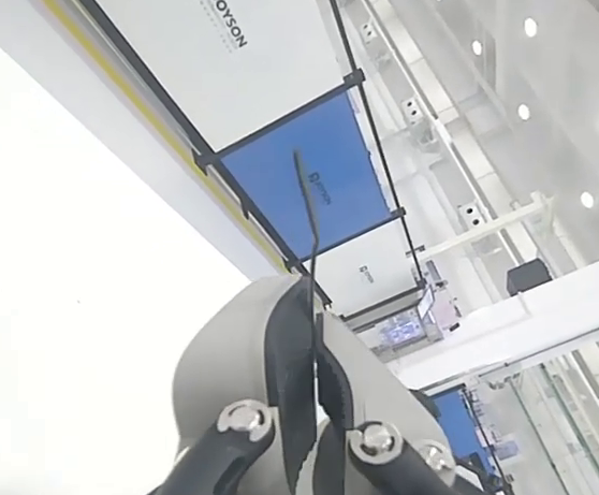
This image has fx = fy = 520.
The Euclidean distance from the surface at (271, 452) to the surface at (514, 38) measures 6.50 m.
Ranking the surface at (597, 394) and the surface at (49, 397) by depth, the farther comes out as the surface at (597, 394).
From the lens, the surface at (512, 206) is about 6.14 m away.
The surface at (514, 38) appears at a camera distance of 5.66 m.
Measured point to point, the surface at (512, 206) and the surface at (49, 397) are 6.53 m apart.
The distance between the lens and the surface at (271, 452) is 0.09 m.
